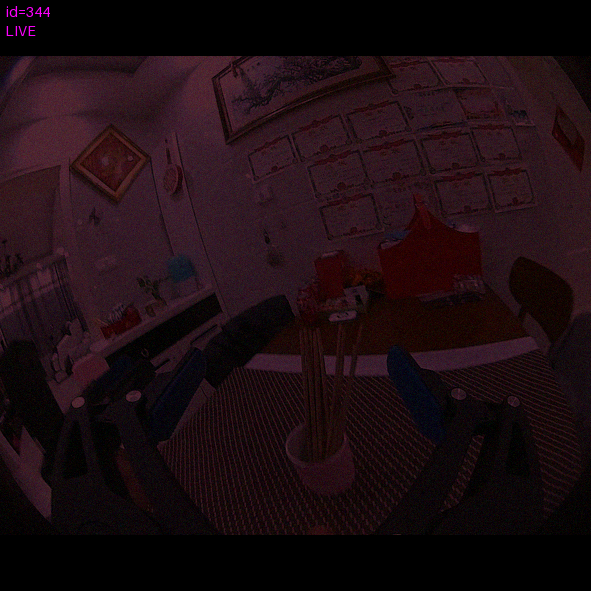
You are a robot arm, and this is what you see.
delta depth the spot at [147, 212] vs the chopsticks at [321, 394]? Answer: ~107 centimetres
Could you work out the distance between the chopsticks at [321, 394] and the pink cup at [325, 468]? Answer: ~10 centimetres
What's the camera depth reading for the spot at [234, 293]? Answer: ~143 centimetres
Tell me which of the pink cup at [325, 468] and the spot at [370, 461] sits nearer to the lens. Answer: The pink cup at [325, 468]
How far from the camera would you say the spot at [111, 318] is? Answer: ~91 centimetres
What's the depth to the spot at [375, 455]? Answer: ~27 centimetres
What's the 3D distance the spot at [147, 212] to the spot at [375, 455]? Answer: ~180 centimetres
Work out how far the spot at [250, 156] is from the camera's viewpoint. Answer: ~107 centimetres
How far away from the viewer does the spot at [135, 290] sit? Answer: ~121 centimetres
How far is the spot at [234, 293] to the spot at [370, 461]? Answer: ~130 centimetres
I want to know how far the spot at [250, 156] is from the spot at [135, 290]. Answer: ~109 centimetres
